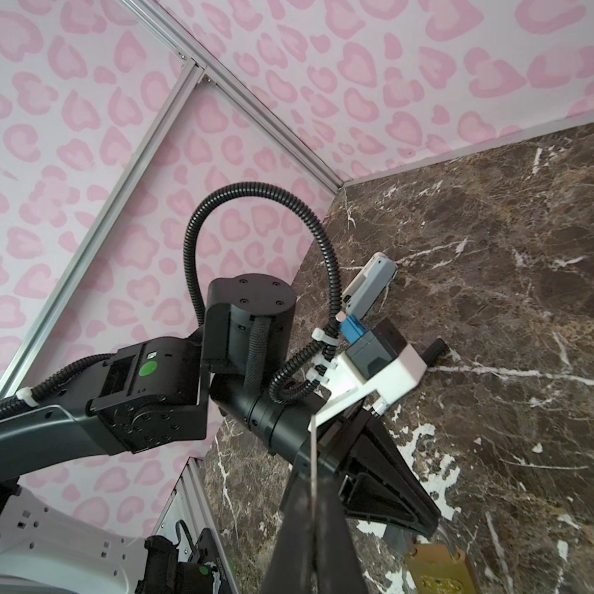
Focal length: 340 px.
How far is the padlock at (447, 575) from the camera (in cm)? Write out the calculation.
Real span ≈ 4.7 cm
Edge pixels: (412, 575), (474, 575)
Span in the image = 474 - 412 = 62 px
Depth = focal length * real span / span in the image = 340 * 4.7 / 62 = 25.8 cm
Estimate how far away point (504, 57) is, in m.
0.422
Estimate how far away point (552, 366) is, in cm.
31.5
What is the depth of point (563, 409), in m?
0.294
